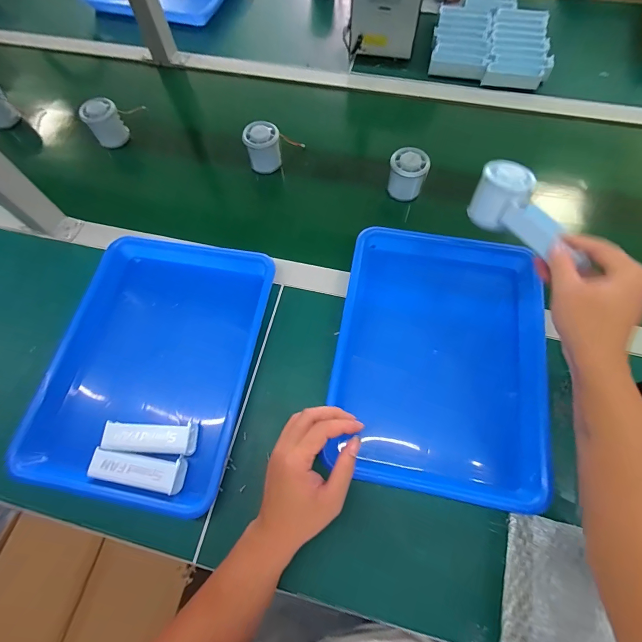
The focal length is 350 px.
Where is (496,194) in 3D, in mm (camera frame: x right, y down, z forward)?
(201, -145, 402)

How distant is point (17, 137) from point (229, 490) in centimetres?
82.4

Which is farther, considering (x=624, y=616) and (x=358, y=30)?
(x=358, y=30)

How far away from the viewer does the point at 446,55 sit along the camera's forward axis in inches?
26.00

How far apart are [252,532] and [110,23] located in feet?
3.76

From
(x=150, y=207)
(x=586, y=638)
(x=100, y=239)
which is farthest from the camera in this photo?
(x=150, y=207)

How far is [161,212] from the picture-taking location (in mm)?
947

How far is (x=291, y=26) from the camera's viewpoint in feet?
2.96

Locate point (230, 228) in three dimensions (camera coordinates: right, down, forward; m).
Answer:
(-0.286, -0.292, 1.111)

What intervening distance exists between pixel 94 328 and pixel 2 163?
9.53 inches

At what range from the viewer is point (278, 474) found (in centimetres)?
33.4

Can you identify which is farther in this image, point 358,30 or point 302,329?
point 358,30

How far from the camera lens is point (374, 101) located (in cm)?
100.6

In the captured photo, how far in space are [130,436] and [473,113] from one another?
1.29 m

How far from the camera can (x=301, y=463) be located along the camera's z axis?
1.068 ft

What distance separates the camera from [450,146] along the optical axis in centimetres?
119.9

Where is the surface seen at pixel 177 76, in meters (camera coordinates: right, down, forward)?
(-0.315, -0.535, 0.767)

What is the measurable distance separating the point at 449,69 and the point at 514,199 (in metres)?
0.43

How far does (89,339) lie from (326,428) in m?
0.40

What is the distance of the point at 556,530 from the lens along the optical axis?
14.70 inches

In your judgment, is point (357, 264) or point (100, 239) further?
point (100, 239)

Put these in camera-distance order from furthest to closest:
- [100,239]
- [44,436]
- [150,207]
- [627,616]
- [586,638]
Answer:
[150,207]
[100,239]
[44,436]
[586,638]
[627,616]

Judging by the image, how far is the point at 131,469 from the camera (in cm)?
39.8
